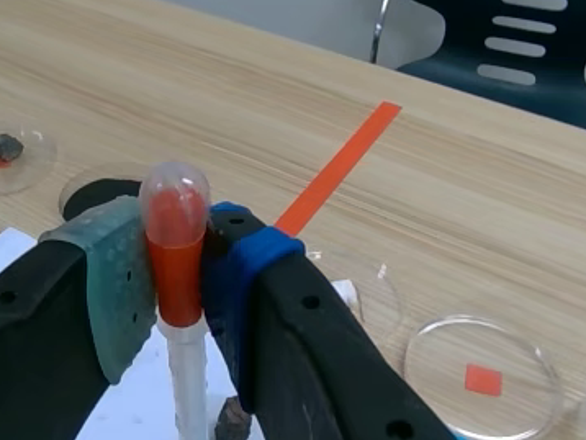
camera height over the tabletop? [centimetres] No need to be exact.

33

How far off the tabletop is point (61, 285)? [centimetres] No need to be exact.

26

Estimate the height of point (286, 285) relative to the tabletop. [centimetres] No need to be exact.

26

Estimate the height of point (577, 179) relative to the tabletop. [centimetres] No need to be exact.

0

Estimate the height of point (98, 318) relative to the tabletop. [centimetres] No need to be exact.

25

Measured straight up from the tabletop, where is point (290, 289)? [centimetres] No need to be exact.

26

